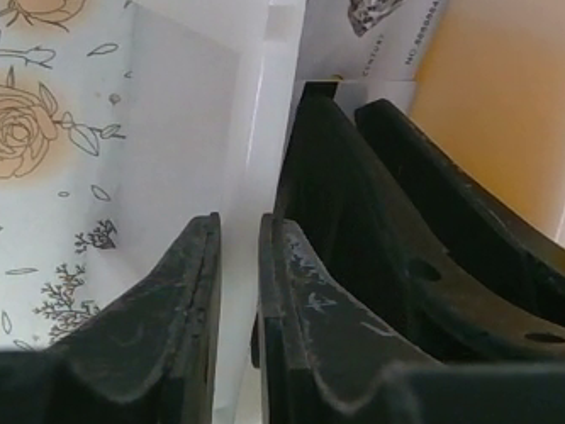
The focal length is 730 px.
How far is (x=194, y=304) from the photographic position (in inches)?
3.78

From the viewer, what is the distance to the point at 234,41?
0.446 ft

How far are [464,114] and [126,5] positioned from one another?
0.365 feet

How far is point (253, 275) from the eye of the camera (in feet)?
0.466

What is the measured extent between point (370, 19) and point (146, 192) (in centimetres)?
8.7

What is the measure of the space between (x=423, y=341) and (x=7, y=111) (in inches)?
4.74

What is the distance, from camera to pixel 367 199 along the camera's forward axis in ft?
0.612

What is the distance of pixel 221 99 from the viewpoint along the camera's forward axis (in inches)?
6.60

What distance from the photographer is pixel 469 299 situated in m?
0.157

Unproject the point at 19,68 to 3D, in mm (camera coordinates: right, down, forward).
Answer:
(-69, -38, 187)

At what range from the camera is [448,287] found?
0.160 meters

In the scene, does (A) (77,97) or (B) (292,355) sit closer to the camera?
(B) (292,355)

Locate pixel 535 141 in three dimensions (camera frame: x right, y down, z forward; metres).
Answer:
(0.073, -0.021, 0.213)

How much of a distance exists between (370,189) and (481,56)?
0.229 ft

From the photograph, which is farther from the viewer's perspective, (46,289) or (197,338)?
(46,289)

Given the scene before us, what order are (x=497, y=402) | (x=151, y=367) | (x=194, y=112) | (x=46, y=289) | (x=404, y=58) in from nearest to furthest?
(x=497, y=402)
(x=151, y=367)
(x=194, y=112)
(x=46, y=289)
(x=404, y=58)

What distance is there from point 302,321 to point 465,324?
0.211 feet

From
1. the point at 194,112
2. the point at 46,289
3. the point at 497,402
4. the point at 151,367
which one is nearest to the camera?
the point at 497,402

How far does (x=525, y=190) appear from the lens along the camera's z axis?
218 millimetres

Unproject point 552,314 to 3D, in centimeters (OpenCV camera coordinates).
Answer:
(6.1, 2.3, 16.9)

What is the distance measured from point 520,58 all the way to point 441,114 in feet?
0.116

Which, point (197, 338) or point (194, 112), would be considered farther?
point (194, 112)

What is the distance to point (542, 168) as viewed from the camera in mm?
212
